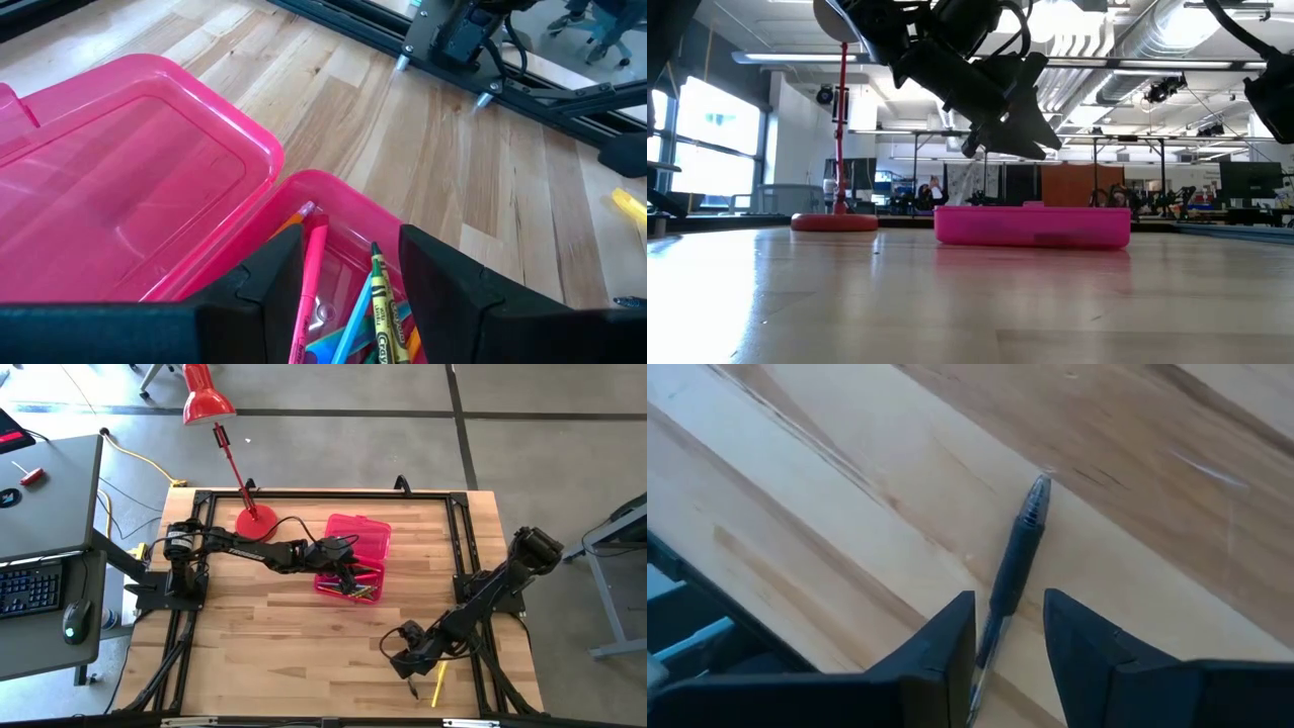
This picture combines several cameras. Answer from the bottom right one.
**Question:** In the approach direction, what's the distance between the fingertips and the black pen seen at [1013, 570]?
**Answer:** 16 millimetres in the pointing direction.

